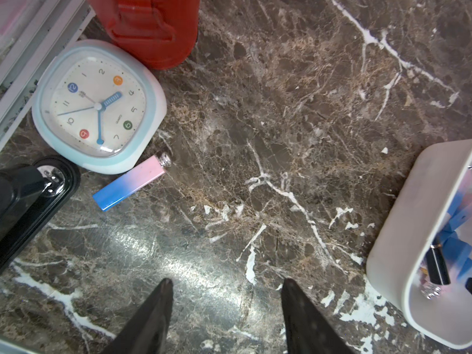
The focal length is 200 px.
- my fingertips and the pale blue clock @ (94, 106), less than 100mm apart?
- No
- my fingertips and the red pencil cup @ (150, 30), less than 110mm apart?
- No
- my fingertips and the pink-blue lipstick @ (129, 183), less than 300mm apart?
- Yes
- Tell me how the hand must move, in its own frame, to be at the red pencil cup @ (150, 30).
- Left 53mm, up 111mm and forward 103mm
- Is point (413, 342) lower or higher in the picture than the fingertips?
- Lower
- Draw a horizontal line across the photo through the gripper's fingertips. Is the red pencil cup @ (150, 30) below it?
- No
